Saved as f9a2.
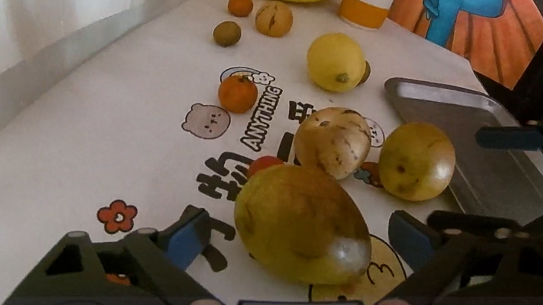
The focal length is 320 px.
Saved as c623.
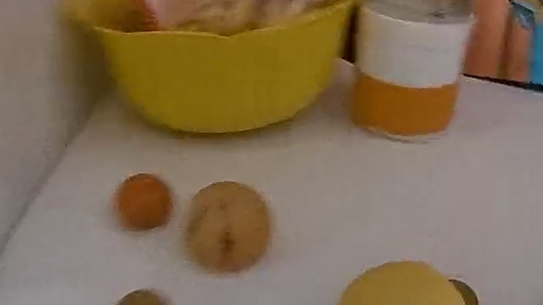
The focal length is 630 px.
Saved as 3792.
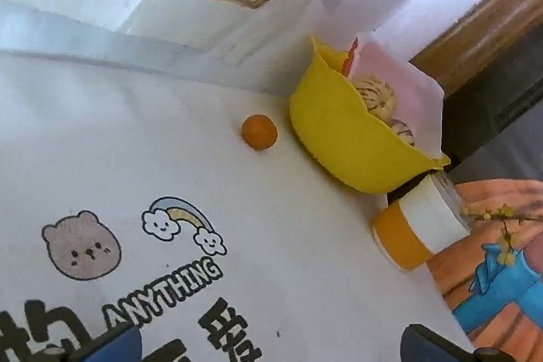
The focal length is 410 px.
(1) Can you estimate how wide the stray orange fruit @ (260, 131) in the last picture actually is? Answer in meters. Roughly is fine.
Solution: 0.03
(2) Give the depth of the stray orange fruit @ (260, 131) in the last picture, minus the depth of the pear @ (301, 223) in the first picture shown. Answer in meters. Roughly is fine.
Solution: 0.23
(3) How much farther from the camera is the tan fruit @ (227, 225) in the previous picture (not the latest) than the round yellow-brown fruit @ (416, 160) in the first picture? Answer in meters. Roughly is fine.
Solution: 0.11
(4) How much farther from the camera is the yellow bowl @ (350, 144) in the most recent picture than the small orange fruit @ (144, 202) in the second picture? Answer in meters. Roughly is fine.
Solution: 0.07
